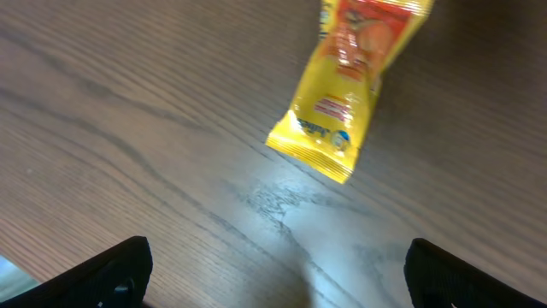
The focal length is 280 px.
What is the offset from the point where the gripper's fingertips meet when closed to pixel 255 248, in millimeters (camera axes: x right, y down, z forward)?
(-16, 48, 146)

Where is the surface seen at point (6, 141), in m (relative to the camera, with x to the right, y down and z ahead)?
(-0.299, -0.014, 0.306)

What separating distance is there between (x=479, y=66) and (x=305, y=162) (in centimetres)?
12.9

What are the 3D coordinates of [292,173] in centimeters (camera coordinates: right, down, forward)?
(1.4, 1.5, 22.1)

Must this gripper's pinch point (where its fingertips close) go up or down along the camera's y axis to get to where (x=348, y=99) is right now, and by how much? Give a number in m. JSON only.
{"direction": "up", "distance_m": 0.069}

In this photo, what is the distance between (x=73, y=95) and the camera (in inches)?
10.63

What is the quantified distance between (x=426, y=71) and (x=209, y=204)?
0.198m

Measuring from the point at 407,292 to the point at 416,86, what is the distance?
0.504 ft

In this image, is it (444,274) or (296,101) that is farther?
(296,101)

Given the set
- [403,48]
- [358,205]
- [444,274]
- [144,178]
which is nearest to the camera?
[444,274]

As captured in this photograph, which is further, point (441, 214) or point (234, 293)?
point (234, 293)

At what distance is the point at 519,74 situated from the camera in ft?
0.564

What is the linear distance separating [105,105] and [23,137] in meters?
0.121

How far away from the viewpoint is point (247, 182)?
9.20 inches

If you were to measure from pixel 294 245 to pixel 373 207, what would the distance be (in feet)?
0.236

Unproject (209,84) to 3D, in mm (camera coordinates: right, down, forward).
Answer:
(-54, -58, 229)

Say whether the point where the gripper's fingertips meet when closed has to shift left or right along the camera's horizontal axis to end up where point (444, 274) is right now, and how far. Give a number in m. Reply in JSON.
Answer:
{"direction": "right", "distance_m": 0.047}

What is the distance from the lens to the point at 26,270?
331 mm

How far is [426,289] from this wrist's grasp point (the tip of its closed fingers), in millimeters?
49

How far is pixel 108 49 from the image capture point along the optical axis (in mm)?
251

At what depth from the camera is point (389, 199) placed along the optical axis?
20.5 centimetres

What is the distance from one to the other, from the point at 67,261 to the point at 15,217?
0.084m

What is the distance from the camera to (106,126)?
265 millimetres

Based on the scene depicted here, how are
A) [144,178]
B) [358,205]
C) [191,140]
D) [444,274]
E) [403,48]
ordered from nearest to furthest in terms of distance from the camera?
[444,274], [403,48], [358,205], [191,140], [144,178]

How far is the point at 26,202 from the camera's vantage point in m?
0.313

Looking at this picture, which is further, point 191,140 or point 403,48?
point 191,140

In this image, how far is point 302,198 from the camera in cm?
22.3
